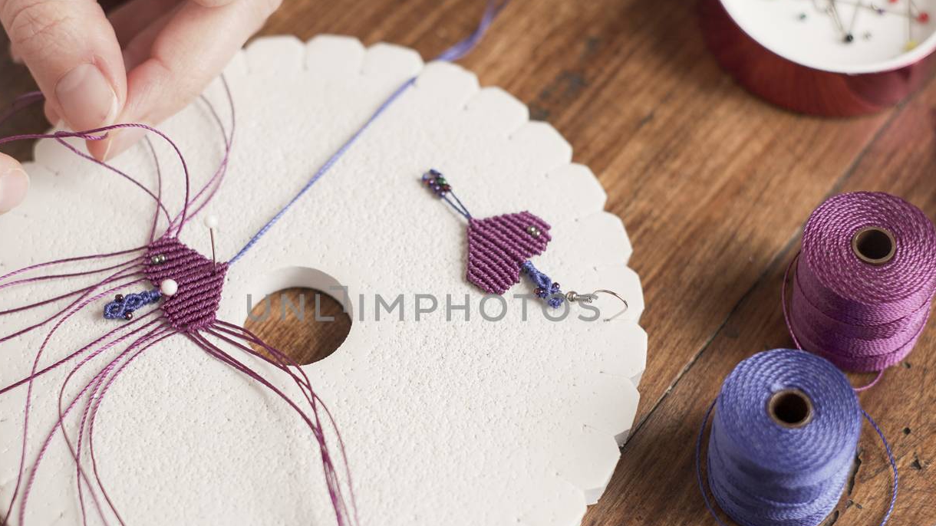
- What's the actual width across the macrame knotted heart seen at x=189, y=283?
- 2.2cm
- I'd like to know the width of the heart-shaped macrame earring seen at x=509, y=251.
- 2.0cm
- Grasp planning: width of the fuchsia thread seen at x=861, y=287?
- 3.0cm
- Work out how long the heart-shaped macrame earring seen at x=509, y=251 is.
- 5.2cm
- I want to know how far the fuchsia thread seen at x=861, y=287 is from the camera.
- 36.4cm
